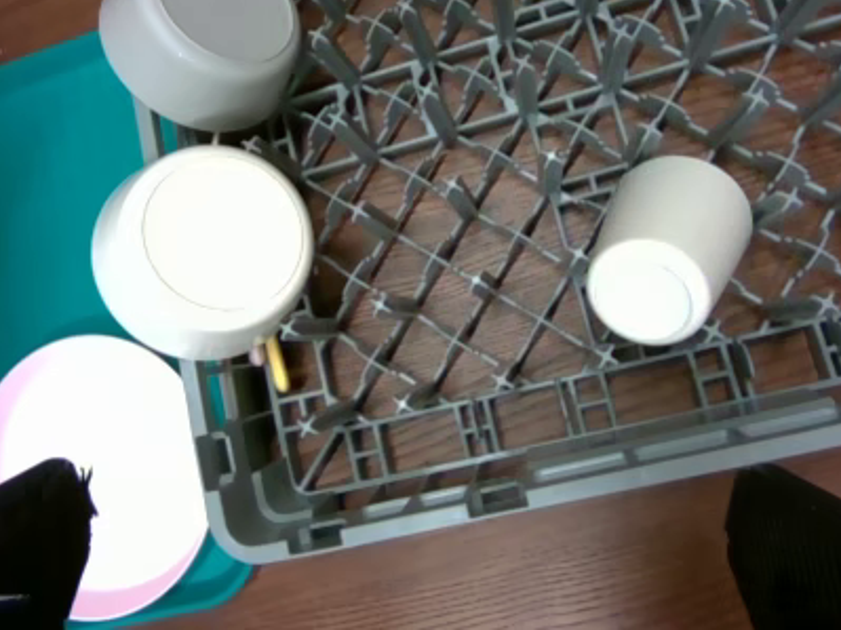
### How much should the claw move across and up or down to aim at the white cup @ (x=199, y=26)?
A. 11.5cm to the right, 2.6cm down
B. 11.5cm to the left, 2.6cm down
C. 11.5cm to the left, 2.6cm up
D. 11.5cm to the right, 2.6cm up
C

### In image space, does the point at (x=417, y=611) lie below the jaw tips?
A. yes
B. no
A

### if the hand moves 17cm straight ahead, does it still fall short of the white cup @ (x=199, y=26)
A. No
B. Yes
B

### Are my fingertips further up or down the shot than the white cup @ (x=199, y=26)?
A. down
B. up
A

